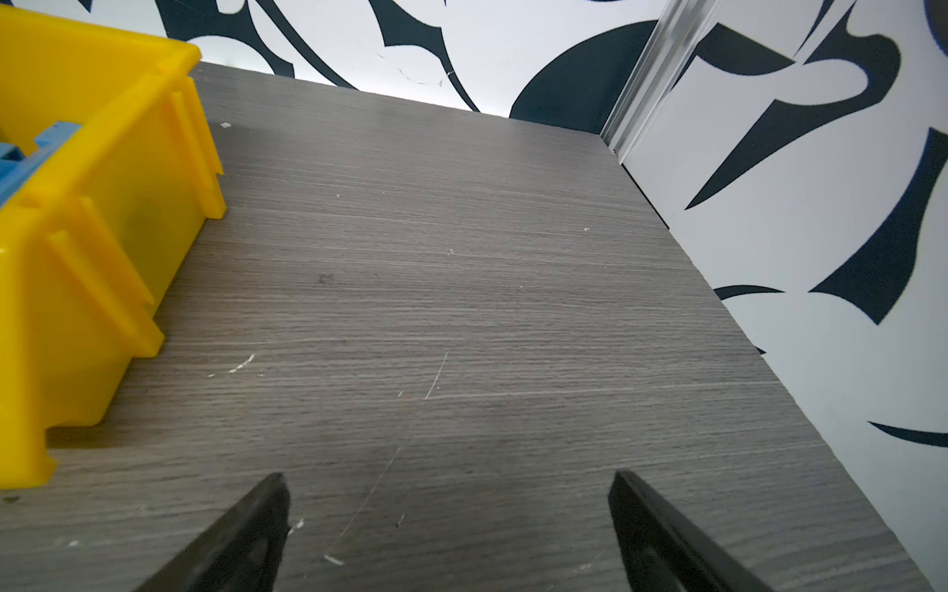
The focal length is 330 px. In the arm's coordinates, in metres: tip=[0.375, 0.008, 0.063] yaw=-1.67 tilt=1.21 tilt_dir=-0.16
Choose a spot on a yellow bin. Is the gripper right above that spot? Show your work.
Yellow bin: at (97, 89)
Spot straight below the gripper: (427, 527)
Gap right in the image ≈ -0.185 m
Gap up in the image ≈ 0.164 m
Image right, in the arm's axes = (cos(yaw), sin(yaw)) = (cos(-1.67), sin(-1.67)) = (-0.099, -0.995)
Image up, in the arm's axes = (-sin(yaw), cos(yaw)) = (0.995, -0.099)
Move = gap right × image right + gap up × image up = -0.185 × (-0.099, -0.995) + 0.164 × (0.995, -0.099) = (0.181, 0.168) m
New position = tip + move = (0.375, 0.008) + (0.181, 0.168) = (0.556, 0.176) m
Distance to move = √(0.181² + 0.168²) = 0.247 m
Lined up (within 0.02 m)? 0.247 ≥ 0.02, so no
